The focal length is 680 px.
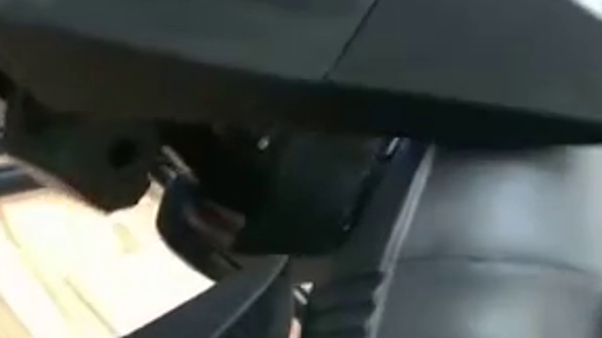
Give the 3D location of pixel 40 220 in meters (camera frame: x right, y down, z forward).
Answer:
(-0.218, 0.045, 0.634)

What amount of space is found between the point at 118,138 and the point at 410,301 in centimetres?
7.3

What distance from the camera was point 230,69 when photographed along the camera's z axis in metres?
0.081

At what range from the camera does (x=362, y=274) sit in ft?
0.263

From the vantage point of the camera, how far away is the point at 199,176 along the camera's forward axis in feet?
0.511

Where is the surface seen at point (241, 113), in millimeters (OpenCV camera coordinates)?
(-7, -7, 88)

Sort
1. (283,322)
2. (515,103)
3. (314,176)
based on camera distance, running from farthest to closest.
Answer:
(314,176) > (283,322) > (515,103)

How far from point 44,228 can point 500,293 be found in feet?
1.984

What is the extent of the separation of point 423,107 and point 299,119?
0.052 feet

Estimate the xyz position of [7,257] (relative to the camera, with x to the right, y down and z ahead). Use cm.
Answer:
(-22.8, 7.1, 59.0)

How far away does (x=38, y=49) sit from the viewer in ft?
0.281

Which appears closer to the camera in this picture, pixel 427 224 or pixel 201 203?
pixel 427 224

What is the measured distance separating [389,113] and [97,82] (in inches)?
1.42

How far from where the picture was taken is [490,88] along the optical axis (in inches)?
2.97

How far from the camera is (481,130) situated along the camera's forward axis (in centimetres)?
7.9

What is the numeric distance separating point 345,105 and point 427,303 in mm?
25

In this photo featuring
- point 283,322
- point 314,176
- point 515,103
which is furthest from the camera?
point 314,176

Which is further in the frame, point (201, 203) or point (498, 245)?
point (201, 203)

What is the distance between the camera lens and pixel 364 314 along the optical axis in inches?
3.01

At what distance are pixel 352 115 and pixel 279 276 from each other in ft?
0.097

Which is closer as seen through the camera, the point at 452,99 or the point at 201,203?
the point at 452,99

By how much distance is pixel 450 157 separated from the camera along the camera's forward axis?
8.2 cm

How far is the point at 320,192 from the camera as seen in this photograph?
0.464 feet
